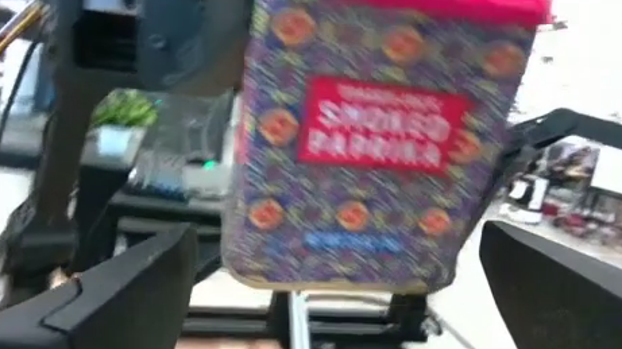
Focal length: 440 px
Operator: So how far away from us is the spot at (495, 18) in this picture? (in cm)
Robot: Approx. 8.8 centimeters
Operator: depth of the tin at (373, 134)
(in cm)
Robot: Approx. 9.7 centimeters
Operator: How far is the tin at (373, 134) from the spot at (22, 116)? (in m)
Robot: Approx. 1.446 meters
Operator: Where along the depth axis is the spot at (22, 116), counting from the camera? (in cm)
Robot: Approx. 124.9 centimeters
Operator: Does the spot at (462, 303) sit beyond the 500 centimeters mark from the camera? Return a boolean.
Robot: False
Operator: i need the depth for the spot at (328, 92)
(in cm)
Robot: Approx. 9.1 centimeters
